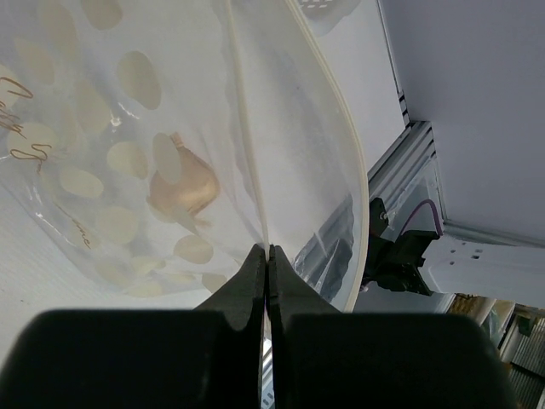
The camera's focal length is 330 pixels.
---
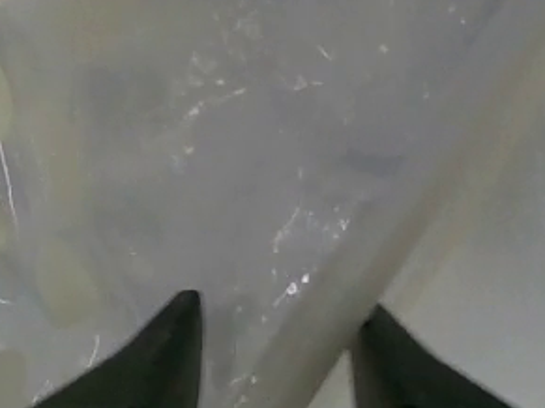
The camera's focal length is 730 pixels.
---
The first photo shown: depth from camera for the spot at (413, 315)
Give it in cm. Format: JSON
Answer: {"estimate_cm": 3.3}
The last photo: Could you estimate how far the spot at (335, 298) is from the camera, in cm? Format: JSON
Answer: {"estimate_cm": 19.9}
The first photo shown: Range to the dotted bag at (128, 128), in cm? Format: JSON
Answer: {"estimate_cm": 29.0}
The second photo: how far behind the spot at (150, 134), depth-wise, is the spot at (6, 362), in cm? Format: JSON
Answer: {"estimate_cm": 7.4}
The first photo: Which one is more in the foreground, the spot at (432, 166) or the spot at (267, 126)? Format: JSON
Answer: {"estimate": "spot at (267, 126)"}
